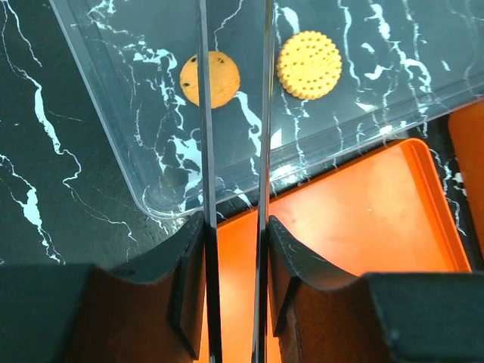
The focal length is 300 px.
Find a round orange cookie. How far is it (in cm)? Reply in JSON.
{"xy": [310, 58], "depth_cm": 21.3}
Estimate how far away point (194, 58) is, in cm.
21.3
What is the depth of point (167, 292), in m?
0.070
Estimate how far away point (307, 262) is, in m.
0.087
